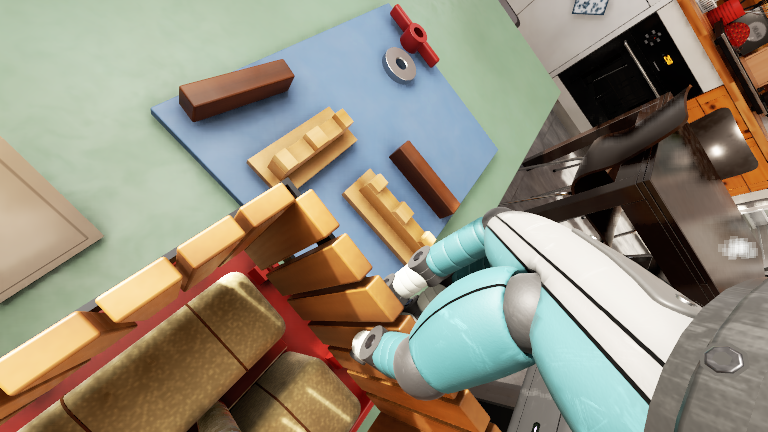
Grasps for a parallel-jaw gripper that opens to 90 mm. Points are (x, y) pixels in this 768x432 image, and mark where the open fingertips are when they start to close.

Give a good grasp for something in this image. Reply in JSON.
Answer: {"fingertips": [[225, 68], [256, 118]]}

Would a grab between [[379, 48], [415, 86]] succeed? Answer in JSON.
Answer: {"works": true}

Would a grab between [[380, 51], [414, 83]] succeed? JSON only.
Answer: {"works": true}

